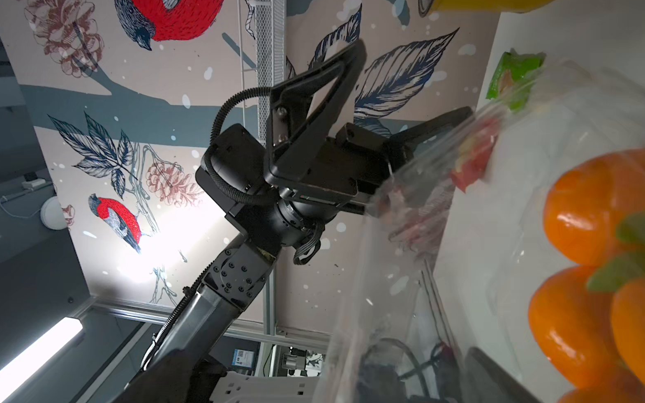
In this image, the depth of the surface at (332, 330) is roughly 0.77 meters.
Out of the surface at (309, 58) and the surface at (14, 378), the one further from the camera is the surface at (14, 378).
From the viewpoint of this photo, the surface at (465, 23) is 0.45 meters away.
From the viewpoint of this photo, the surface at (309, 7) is 0.48 meters away.
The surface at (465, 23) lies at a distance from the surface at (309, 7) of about 0.26 meters.
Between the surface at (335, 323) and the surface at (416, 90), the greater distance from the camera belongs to the surface at (335, 323).
